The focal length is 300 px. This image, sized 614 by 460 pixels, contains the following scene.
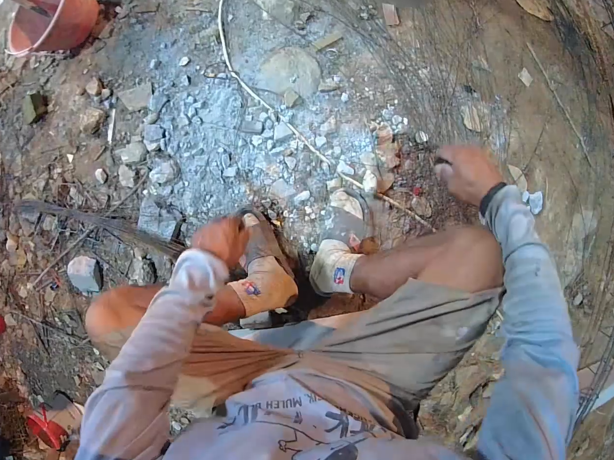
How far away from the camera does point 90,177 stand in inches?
26.60

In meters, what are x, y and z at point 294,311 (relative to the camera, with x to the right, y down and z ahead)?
(-0.028, 0.204, 0.744)

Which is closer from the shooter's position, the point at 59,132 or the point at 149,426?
the point at 149,426

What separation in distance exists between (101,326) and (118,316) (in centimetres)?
3.3

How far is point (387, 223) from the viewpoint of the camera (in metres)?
0.716

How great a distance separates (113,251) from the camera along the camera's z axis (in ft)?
2.327

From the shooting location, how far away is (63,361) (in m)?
0.764

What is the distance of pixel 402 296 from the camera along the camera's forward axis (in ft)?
1.401

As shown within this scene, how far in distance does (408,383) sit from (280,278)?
34.3 cm

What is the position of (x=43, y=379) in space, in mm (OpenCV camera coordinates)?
(-1078, 627, 774)

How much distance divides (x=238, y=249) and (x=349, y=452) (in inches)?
13.56

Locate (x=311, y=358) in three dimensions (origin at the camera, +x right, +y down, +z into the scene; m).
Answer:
(0.012, 0.199, 0.438)

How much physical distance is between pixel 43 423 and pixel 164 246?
0.875 meters

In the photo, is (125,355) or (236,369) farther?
(236,369)

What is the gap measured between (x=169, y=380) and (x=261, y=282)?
1.035 feet

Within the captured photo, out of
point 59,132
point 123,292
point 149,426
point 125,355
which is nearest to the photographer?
point 149,426

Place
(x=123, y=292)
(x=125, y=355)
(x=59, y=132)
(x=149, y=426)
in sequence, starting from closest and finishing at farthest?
(x=149, y=426), (x=125, y=355), (x=123, y=292), (x=59, y=132)

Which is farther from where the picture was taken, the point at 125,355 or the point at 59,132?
the point at 59,132

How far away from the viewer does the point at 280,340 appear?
67.9 cm

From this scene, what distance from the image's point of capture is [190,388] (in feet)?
1.291

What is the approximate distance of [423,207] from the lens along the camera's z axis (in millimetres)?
714

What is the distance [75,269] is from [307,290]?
0.674 m

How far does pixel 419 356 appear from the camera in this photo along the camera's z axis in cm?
36.8
